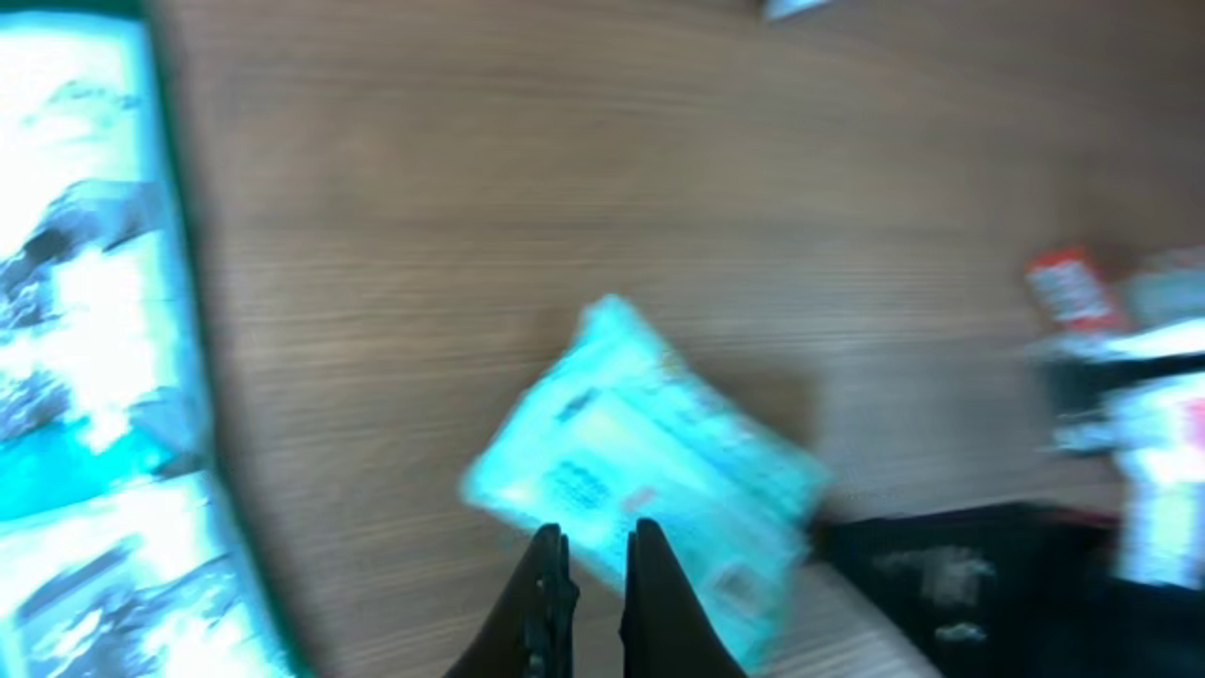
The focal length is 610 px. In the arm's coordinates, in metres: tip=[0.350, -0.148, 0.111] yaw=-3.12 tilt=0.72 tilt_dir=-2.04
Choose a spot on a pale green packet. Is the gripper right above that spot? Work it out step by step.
Pale green packet: pixel (626, 445)
Spot straight below the gripper: (460, 492)
Offset right in the image ≈ 0.052 m
Offset up in the image ≈ 0.016 m
Image right, in the arm's axes = (cos(yaw), sin(yaw)) = (cos(-3.12), sin(-3.12)) = (-1.000, -0.022)
Image up, in the arm's axes = (-sin(yaw), cos(yaw)) = (0.022, -1.000)
Move = offset right × image right + offset up × image up = 0.052 × (-1.000, -0.022) + 0.016 × (0.022, -1.000) = (-0.052, -0.017) m
Target = tip + move = (0.350, -0.148) + (-0.052, -0.017) = (0.298, -0.165) m
Distance to move = √((-0.052)² + (-0.017)²) = 0.055 m
Lined up (within 0.02 m)? 0.055 ≥ 0.02, so no
